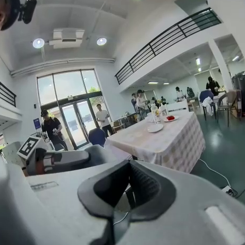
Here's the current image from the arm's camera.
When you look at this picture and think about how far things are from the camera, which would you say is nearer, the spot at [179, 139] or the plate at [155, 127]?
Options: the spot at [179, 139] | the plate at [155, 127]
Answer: the spot at [179, 139]
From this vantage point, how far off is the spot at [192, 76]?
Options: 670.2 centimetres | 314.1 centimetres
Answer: 314.1 centimetres
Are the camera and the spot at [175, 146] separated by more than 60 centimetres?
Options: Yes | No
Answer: No
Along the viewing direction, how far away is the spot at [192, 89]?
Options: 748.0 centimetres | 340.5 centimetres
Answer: 340.5 centimetres
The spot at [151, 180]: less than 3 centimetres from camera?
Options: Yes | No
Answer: No
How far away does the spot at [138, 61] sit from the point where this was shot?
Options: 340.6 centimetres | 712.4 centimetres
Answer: 340.6 centimetres
